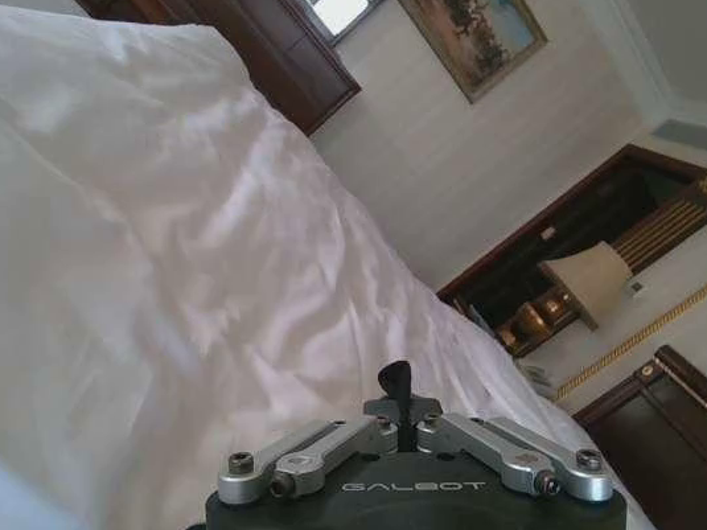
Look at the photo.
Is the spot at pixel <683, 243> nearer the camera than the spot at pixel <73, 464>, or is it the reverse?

spot at pixel <73, 464>

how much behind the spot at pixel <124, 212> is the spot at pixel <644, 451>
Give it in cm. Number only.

158.4

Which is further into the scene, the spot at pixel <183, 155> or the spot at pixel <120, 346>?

spot at pixel <183, 155>

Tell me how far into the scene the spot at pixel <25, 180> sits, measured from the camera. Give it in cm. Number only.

28.9

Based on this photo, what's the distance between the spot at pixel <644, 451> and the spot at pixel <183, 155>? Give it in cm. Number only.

211.4

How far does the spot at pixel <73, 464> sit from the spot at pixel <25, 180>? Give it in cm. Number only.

16.2

